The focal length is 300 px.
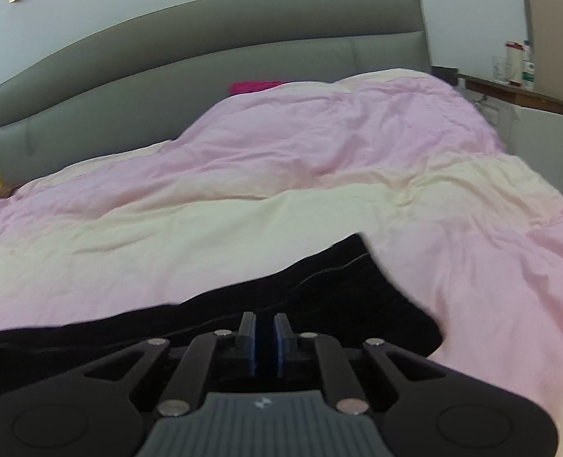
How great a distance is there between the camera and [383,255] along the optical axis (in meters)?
0.333

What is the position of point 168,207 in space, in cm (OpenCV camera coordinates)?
(-18.7, -3.7, 48.0)

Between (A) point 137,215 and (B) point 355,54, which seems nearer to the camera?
(A) point 137,215

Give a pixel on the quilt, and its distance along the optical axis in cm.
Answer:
(227, 218), 43.4 cm

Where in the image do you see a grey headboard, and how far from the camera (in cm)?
[186,76], 91.1 cm

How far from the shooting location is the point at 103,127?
93.2 cm

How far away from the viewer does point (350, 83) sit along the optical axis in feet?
2.499

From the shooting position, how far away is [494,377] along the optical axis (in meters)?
0.190

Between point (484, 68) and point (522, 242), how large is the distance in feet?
3.590

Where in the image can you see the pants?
[329, 283]

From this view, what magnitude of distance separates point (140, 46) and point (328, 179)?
0.911 metres

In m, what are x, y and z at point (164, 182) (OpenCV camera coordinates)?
(-0.208, -0.084, 0.514)

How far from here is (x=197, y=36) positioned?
2.918 feet

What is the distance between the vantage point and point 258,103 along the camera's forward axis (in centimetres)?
67.9

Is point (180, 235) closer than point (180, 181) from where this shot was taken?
Yes

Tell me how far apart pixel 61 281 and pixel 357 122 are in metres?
0.633

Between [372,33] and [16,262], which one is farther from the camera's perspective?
[372,33]

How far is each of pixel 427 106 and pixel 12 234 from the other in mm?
1054

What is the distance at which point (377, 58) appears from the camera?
917 mm

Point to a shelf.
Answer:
(519, 92)

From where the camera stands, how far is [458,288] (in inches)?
11.08
